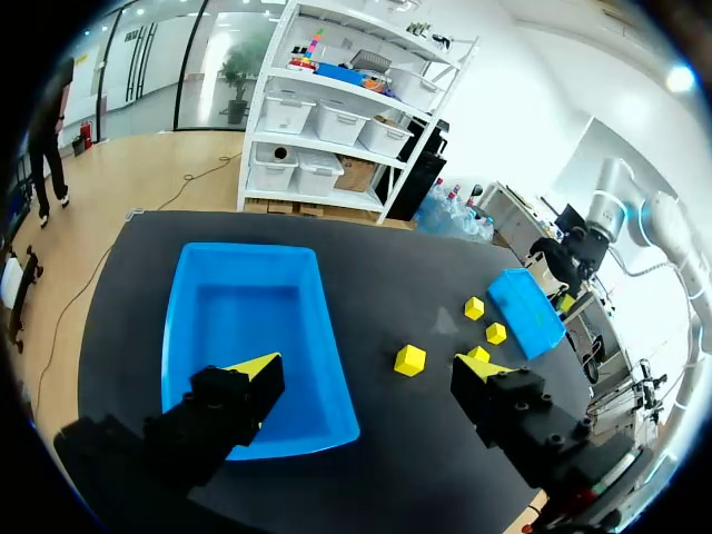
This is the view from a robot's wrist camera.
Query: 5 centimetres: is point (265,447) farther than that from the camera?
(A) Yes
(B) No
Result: A
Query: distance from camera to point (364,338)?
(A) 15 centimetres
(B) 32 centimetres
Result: B
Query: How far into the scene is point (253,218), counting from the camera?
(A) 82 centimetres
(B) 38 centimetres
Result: B
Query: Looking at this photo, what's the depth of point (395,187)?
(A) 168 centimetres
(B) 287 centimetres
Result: A
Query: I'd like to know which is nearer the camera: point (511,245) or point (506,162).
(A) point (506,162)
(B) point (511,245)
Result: A
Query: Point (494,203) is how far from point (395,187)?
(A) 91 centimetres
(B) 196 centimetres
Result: B
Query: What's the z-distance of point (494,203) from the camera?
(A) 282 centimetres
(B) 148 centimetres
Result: A
